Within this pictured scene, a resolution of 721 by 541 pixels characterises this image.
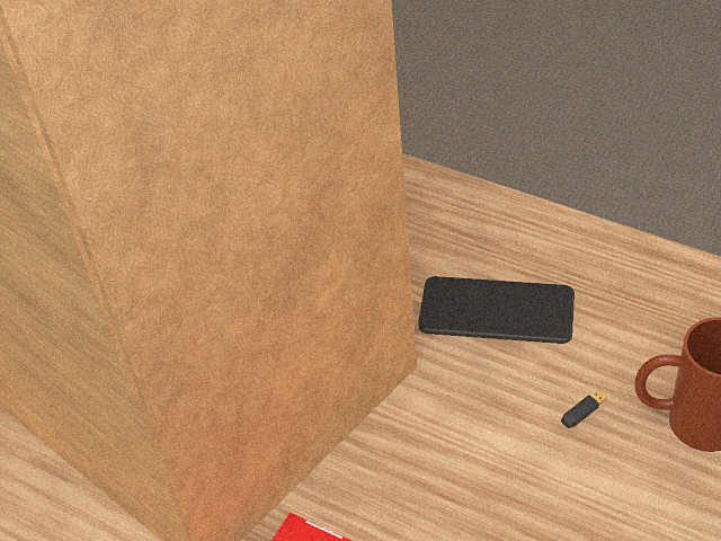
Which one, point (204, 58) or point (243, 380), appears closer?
point (204, 58)

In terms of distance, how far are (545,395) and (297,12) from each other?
49.0cm

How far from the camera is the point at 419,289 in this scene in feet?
3.845

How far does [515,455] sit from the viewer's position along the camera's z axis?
40.27 inches

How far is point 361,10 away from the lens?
2.555 ft

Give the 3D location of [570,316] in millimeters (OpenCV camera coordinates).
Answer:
(209, 45, 1120)

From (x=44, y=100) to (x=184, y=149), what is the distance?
0.382 feet

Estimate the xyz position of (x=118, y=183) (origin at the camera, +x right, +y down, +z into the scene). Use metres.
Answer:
(-0.143, -0.052, 0.676)

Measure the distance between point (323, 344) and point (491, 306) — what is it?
0.254m

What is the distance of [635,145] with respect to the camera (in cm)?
242.5

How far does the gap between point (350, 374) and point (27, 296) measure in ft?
0.997

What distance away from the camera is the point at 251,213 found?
788 mm

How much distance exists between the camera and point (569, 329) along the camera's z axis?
1.108 metres

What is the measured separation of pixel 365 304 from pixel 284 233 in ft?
0.531

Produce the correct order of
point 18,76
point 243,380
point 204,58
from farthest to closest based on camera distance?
point 243,380
point 204,58
point 18,76

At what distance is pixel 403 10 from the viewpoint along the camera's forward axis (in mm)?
2839

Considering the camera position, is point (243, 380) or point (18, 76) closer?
point (18, 76)

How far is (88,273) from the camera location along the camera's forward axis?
70.0 cm

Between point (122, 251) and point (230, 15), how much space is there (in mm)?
159

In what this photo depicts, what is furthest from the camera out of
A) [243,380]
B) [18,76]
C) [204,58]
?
[243,380]

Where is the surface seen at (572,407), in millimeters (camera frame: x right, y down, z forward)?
(197, 127, 1043)

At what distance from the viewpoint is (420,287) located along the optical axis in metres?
1.173
